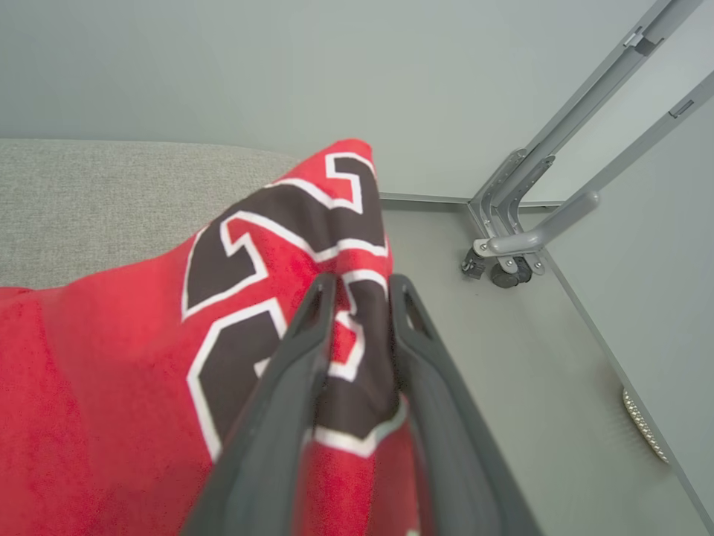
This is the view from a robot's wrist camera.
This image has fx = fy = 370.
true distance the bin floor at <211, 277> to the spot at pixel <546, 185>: not in view
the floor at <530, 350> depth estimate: 74.5 cm
